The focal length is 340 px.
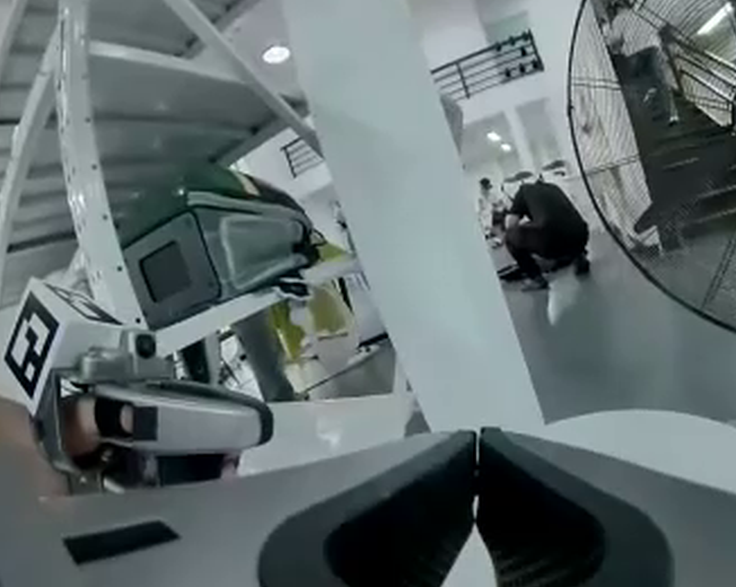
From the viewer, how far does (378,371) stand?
239.9 cm

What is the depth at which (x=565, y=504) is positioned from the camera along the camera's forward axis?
60 mm

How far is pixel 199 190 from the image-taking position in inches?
21.91

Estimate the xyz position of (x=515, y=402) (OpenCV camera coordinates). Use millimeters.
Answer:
(325, 261, 719)

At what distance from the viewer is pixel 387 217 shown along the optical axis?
2.226 feet

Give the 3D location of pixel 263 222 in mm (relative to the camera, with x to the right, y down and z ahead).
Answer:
(-194, -126, 639)

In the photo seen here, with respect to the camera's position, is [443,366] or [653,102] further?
[443,366]

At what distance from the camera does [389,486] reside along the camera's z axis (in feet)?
0.25

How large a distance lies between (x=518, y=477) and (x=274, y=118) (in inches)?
39.49

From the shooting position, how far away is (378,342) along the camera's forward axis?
2.81 m

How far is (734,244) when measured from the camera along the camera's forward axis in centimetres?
35.4

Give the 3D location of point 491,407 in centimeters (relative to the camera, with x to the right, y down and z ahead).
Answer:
(25.6, 25.6, 69.9)

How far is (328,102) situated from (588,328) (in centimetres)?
187.1

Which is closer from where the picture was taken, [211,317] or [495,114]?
[211,317]

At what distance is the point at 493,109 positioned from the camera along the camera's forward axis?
4780 mm

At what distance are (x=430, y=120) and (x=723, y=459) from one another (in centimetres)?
73.3

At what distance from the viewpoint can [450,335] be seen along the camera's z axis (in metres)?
0.69

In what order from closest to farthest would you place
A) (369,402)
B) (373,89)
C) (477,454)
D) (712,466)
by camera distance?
(477,454) → (712,466) → (373,89) → (369,402)

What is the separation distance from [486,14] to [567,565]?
636.9cm

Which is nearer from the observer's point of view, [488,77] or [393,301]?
[393,301]

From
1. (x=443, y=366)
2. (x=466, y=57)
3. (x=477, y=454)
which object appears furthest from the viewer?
(x=466, y=57)

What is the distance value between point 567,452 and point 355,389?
229.8 centimetres

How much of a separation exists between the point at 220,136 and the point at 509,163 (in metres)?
4.77
